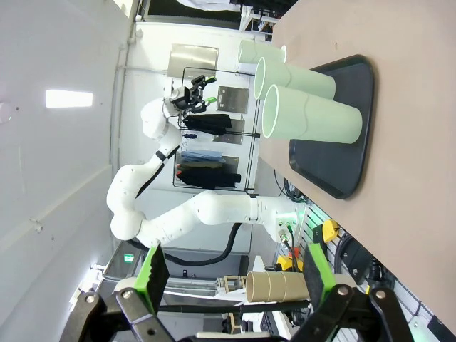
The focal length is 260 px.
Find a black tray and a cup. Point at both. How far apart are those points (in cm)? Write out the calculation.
Black tray: at (331, 165), depth ≈ 49.2 cm
Cup: at (295, 114), depth ≈ 36.8 cm
Gap across the image ≈ 12.7 cm
Depth gap = 49.2 - 36.8 = 12.4 cm
Total distance = √(gap across the image² + depth gap²) = √(12.7² + 12.4²) = 17.7 cm
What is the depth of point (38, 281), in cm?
191.6
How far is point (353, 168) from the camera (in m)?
0.412
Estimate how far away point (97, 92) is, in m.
3.150
